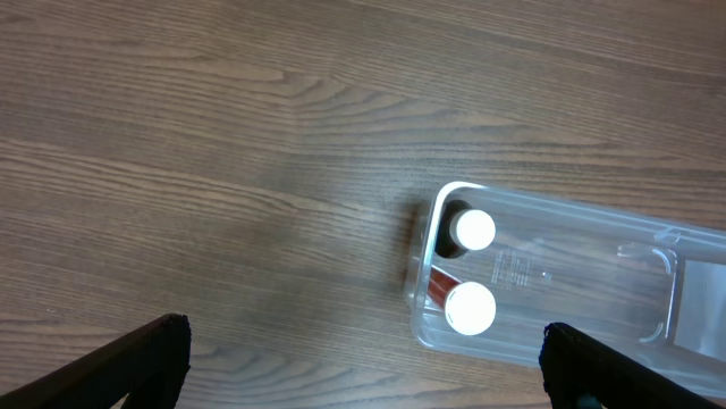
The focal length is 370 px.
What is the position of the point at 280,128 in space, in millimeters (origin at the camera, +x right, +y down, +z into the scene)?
(-85, -78, 375)

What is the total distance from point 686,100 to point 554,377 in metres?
0.49

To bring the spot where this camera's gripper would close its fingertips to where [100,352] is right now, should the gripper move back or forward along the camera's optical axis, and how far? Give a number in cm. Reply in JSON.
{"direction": "back", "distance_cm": 2.6}

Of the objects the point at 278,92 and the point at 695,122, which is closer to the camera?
the point at 278,92

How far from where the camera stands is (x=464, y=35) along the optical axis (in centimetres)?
39.7

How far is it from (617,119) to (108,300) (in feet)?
1.86

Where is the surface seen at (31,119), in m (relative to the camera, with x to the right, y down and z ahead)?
(-0.324, -0.083, 0.355)

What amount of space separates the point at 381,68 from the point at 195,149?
0.680 feet

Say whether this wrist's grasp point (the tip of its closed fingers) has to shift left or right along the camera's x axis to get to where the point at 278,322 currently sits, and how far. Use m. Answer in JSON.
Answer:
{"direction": "left", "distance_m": 0.085}

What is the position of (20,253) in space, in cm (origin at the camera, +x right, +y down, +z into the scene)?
(-32.8, 4.6, 34.8)

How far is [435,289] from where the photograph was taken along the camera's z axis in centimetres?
28.9

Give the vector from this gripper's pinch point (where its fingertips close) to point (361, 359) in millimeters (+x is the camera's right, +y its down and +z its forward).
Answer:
(-2, 122, 276)

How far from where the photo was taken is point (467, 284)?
24.1 cm

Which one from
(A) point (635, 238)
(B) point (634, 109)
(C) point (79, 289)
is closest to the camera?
(C) point (79, 289)

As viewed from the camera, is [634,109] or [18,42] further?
[634,109]

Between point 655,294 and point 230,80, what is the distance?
1.673 ft

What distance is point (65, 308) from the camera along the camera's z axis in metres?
0.35

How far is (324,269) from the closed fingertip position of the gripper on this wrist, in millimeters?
282

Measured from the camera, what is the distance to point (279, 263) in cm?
36.9

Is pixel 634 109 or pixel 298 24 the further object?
pixel 634 109

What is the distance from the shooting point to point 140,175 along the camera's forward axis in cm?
36.1

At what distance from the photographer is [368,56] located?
387 mm

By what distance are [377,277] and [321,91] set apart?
0.20 meters

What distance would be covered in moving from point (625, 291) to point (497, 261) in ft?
0.49

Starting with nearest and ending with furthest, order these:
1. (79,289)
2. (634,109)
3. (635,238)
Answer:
(79,289) → (635,238) → (634,109)

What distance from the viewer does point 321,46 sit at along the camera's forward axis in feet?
1.26

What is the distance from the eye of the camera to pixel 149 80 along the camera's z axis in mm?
366
